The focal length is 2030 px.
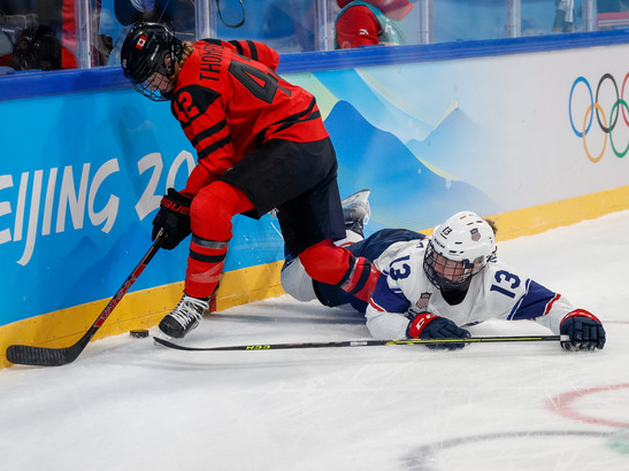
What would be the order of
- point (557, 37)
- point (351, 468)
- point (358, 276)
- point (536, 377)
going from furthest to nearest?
point (557, 37) → point (358, 276) → point (536, 377) → point (351, 468)

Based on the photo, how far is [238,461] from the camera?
16.1 feet

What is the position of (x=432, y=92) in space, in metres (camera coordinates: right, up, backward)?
(0.63, 0.76, -10.74)

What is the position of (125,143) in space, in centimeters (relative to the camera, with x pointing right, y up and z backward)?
(-72, 35, -776)

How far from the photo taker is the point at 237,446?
5128 mm

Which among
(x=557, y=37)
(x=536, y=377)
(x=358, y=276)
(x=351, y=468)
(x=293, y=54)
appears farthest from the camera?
(x=557, y=37)

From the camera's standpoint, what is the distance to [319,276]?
25.1ft

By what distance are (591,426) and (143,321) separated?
9.96ft

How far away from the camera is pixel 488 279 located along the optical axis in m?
6.98

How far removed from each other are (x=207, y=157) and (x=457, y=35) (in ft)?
14.6

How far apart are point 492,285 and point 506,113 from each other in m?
4.75

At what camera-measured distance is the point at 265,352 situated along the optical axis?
7147mm

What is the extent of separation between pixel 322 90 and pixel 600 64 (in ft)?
13.0

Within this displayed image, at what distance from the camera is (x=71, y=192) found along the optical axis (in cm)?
728

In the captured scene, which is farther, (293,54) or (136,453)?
(293,54)

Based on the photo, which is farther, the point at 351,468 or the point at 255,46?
the point at 255,46

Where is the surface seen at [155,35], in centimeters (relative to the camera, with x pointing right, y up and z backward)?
(-54, 68, -686)

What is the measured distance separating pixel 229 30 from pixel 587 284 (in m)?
1.95

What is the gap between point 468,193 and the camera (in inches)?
440

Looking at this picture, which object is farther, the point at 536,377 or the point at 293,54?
the point at 293,54

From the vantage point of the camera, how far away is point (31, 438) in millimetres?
5385

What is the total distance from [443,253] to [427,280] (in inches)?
16.7

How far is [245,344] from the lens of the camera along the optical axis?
7.39 meters
